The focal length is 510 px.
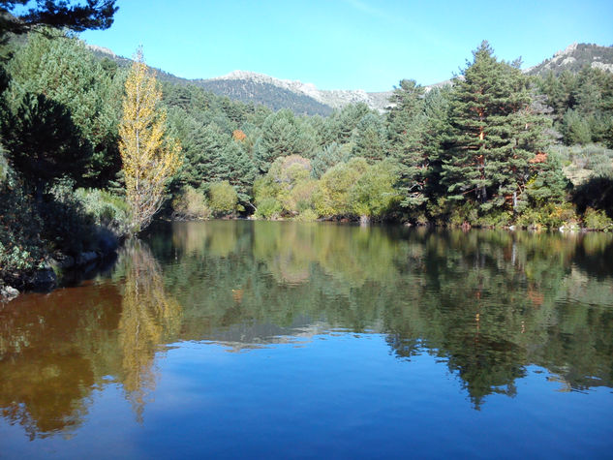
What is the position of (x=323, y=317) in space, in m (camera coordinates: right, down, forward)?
(0.38, 1.88, 11.02)

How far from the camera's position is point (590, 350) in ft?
27.7

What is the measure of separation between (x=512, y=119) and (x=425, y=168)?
36.2 ft

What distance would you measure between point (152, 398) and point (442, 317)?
6.52 meters

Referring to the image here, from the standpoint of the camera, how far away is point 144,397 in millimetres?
6344

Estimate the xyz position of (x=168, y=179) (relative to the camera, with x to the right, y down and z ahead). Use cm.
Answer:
(-873, -320, 3244)

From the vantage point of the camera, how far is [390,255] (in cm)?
2297

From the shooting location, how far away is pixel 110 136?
2953cm

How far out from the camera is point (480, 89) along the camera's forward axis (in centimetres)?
4238

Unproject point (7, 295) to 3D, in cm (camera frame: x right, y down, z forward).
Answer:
(-714, 157, 1218)

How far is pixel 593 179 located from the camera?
133 feet

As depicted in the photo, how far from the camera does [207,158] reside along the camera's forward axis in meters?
67.1

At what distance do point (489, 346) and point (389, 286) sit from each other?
5.99m

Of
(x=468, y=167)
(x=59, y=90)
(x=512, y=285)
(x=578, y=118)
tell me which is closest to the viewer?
(x=512, y=285)

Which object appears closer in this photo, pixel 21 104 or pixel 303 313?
pixel 303 313

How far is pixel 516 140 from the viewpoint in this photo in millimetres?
42094

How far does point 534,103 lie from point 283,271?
40.8 m

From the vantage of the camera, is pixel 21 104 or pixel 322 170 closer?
pixel 21 104

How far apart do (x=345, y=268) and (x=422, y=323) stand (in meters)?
8.38

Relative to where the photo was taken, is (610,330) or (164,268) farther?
(164,268)

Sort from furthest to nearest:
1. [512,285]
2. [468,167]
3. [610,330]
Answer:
[468,167], [512,285], [610,330]

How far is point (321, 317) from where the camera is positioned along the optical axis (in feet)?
36.2

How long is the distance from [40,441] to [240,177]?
69931 mm
